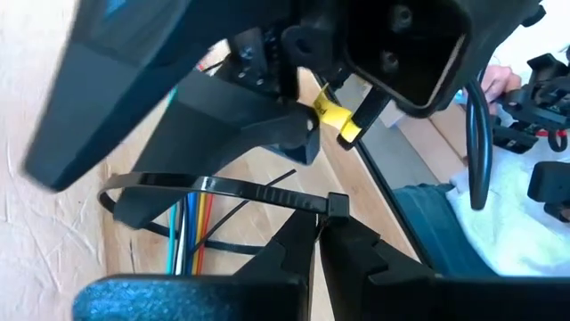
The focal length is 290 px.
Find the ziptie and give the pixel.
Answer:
(233, 191)

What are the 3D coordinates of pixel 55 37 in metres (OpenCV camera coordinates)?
(-0.150, -0.082, 0.185)

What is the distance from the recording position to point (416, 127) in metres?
2.48

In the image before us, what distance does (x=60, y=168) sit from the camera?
0.221ft

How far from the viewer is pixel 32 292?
114 mm

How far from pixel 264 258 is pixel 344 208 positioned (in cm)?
3.9

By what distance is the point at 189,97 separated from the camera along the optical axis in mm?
121

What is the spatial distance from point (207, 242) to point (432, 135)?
2.55 m

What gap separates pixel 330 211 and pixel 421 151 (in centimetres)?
259.3

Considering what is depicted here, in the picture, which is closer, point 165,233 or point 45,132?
point 45,132

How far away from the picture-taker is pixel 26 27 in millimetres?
178

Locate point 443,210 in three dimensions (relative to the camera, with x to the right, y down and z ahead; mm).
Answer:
(306, 93, 559)

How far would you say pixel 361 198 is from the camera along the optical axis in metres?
0.27

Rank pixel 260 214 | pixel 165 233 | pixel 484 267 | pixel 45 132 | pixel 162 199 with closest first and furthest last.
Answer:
pixel 45 132 < pixel 162 199 < pixel 165 233 < pixel 260 214 < pixel 484 267

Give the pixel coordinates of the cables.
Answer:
(186, 228)

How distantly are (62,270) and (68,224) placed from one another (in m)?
0.02

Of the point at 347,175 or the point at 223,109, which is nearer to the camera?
the point at 223,109

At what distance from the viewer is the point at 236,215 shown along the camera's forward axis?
0.606ft

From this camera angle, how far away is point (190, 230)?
6.35 inches
